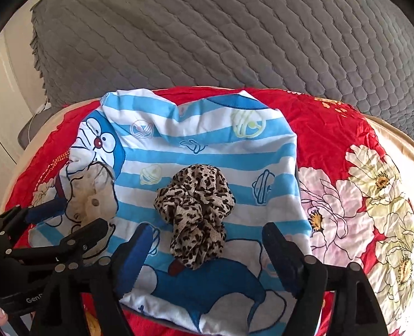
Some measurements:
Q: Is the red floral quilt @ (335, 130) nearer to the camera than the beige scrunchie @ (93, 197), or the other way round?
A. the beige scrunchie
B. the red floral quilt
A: A. the beige scrunchie
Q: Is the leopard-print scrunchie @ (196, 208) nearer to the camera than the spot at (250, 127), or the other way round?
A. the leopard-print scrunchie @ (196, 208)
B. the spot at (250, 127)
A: A. the leopard-print scrunchie @ (196, 208)
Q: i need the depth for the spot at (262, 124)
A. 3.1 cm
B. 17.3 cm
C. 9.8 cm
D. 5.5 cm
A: B. 17.3 cm
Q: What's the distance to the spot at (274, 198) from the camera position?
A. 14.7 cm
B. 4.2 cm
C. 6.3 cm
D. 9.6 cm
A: A. 14.7 cm
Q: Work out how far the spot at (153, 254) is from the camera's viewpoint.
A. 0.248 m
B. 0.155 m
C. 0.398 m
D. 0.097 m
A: B. 0.155 m
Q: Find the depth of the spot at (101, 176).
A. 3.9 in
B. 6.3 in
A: B. 6.3 in
